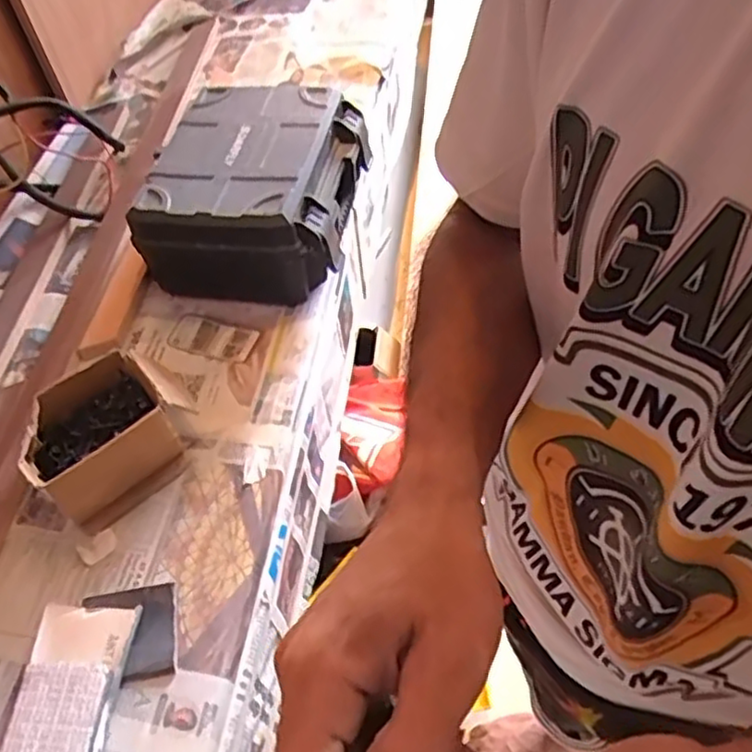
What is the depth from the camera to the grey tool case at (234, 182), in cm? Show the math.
Edges: (129, 208), (353, 207)
Physical span parallel to the image plane ≈ 27.5 cm
Span in the image = √((353 - 129)² + (208 - 207)²) = 224 px
Focal length ≈ 690 px
Distance = focal length × physical span / span in the image = 690 × 27.5 / 224 = 84.7 cm
